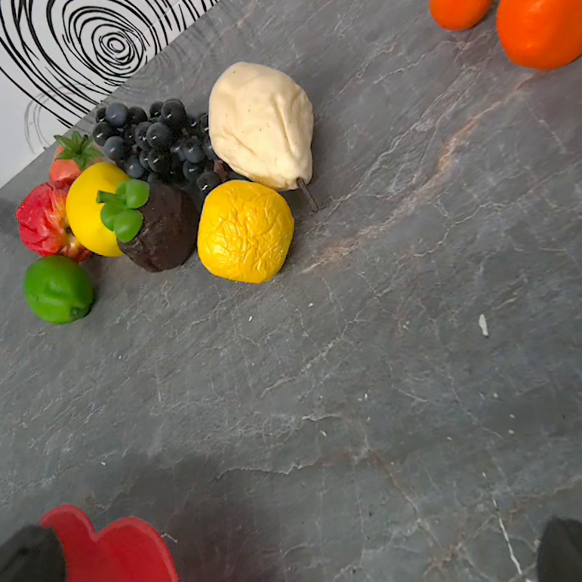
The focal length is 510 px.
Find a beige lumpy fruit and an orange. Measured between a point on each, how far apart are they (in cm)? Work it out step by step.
Beige lumpy fruit: pixel (262, 115), depth: about 29.4 cm
Orange: pixel (553, 1), depth: about 20.9 cm
Gap in the image plane: about 12.9 cm
Depth gap = 29.4 - 20.9 = 8.5 cm
Total distance = sqrt(gap in the image plane^2 + depth gap^2) = sqrt(12.9^2 + 8.5^2) = 15.4 cm
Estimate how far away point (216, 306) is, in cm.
33.7
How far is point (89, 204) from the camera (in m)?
0.401
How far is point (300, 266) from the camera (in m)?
0.299
